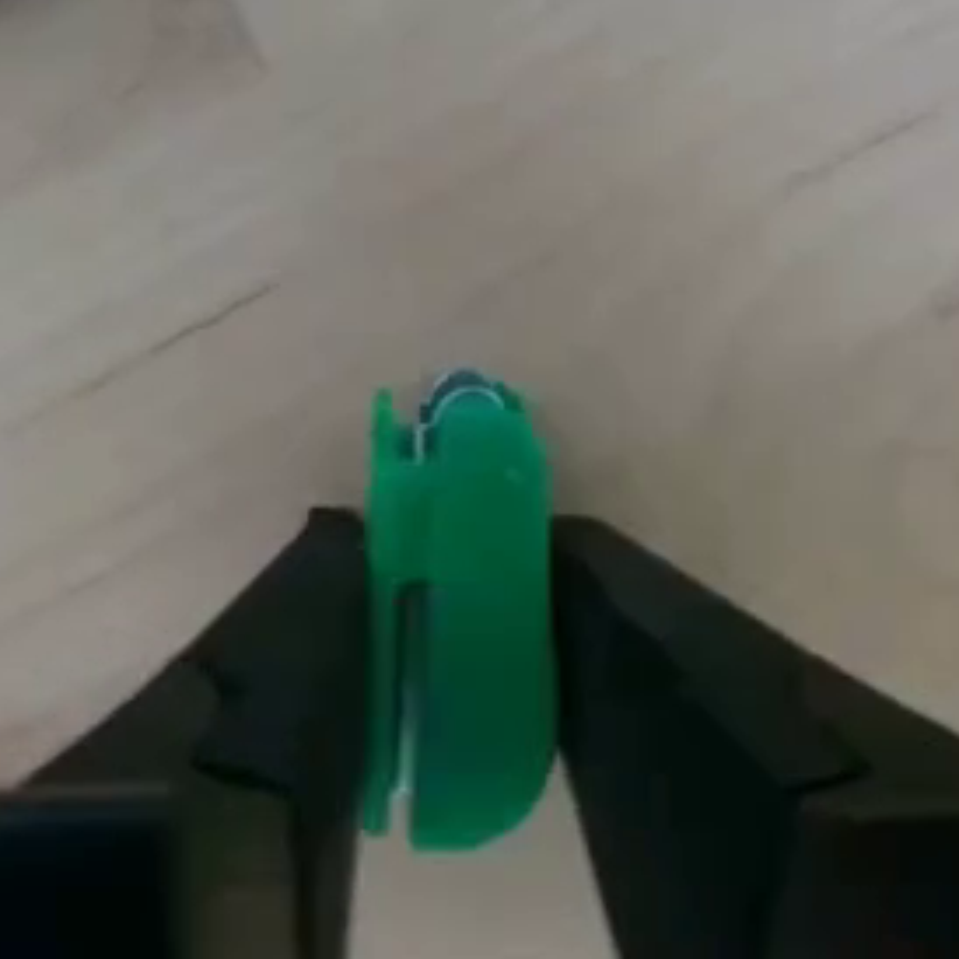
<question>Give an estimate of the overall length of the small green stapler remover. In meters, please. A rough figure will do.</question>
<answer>0.04 metres.</answer>
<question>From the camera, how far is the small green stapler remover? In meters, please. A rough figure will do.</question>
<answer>0.08 metres.</answer>
